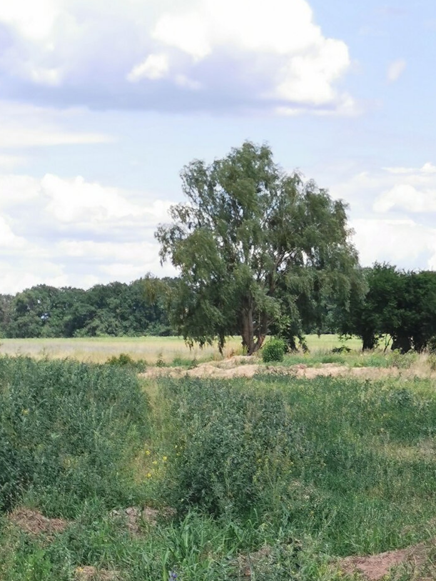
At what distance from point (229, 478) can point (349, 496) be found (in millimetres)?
1342

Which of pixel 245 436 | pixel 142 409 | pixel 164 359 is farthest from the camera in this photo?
pixel 164 359

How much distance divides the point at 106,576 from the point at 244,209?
39618 mm

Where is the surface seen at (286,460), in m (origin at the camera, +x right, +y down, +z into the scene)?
(0.70, 1.73, 8.64)

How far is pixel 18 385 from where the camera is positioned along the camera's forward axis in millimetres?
12038

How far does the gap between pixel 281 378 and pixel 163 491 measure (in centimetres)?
1256

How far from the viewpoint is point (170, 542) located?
21.5ft

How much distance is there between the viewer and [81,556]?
644 centimetres

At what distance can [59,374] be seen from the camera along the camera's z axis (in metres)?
13.7

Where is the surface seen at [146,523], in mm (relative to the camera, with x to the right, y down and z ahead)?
(-605, 1979, 7233)

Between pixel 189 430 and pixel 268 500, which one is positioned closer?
pixel 268 500

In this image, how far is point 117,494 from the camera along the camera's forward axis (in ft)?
27.3

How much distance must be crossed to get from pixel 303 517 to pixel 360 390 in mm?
9305

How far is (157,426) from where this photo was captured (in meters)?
11.3

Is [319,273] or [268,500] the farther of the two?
[319,273]

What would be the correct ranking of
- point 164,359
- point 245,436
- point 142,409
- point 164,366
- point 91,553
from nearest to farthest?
point 91,553, point 245,436, point 142,409, point 164,366, point 164,359

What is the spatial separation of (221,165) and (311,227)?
572 centimetres

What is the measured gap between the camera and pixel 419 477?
894 cm

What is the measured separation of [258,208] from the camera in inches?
1767

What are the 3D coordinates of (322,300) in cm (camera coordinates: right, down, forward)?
(562, 54, 4600)

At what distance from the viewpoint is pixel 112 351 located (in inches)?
2050

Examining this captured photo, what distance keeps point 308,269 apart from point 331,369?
21.0m

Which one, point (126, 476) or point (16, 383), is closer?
point (126, 476)
